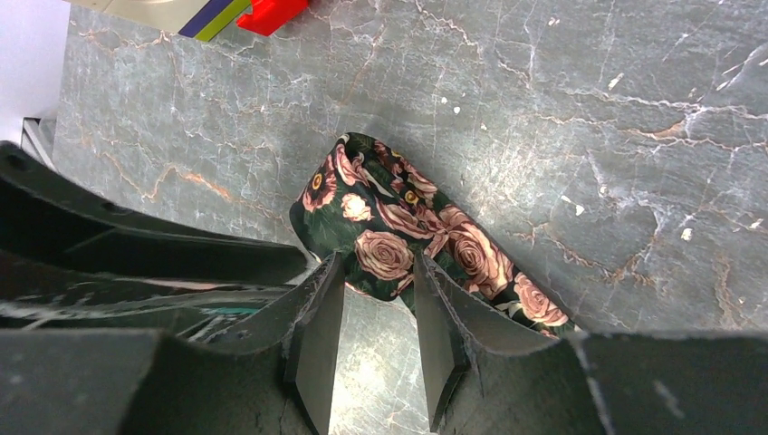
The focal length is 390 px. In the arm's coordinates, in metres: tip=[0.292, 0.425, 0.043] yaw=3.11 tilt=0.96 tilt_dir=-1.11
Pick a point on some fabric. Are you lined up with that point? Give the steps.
Fabric: at (371, 212)
Going straight down, the gripper lands at: (377, 262)
Gap right in the image ≈ 0.000 m
Gap up in the image ≈ 0.019 m
Image right, in the arm's axes = (cos(yaw), sin(yaw)) = (cos(3.11), sin(3.11)) = (-1.000, 0.032)
Image up, in the arm's axes = (-sin(yaw), cos(yaw)) = (-0.032, -1.000)
Move = gap right × image right + gap up × image up = 0.000 × (-1.000, 0.032) + 0.019 × (-0.032, -1.000) = (-0.001, -0.019) m
Target = tip + move = (0.292, 0.425) + (-0.001, -0.019) = (0.291, 0.406) m
Distance to move = √((-0.001)² + (-0.019)²) = 0.019 m
Lined up (within 0.02 m)? 0.019 < 0.02, so yes
